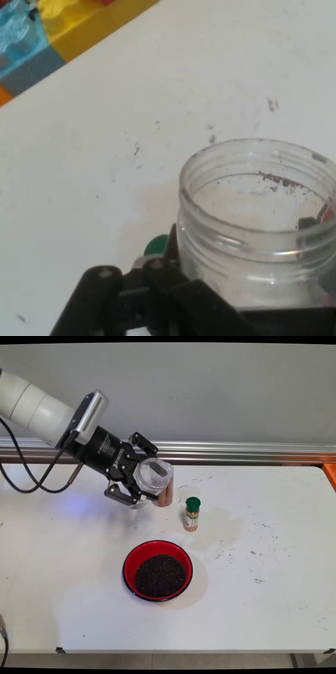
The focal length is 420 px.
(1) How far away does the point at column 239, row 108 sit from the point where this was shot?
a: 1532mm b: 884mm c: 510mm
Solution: c
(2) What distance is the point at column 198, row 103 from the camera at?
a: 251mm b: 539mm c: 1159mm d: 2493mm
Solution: b
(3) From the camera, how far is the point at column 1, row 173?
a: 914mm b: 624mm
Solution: b
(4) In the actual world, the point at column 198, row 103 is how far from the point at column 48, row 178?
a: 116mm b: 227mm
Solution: b
